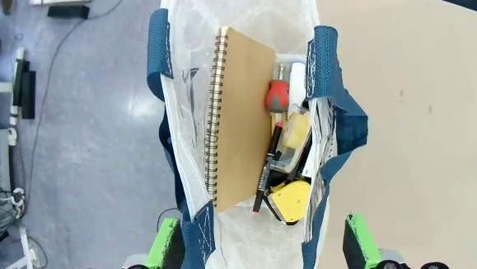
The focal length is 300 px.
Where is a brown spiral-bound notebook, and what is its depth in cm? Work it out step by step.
Position in the image: (239, 120)
Opposite edges: (231, 206), (246, 36)
Apparent size = sqrt((246 - 231)^2 + (206 - 36)^2) = 171 px
Actual size: about 21.0 cm
Depth = focal length * actual size / apparent size = 300 * 21.0 / 171 = 36.8 cm
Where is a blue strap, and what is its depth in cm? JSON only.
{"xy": [323, 70], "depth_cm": 16.1}
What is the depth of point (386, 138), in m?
0.441
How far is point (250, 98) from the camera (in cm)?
38.1
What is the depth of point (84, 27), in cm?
128.0
